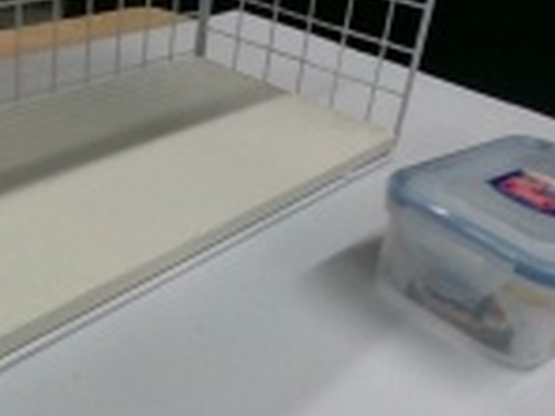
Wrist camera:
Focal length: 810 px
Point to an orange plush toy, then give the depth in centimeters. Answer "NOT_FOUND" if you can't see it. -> NOT_FOUND
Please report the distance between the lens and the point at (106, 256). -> 32 cm.
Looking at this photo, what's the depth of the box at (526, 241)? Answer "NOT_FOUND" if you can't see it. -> 31 cm.
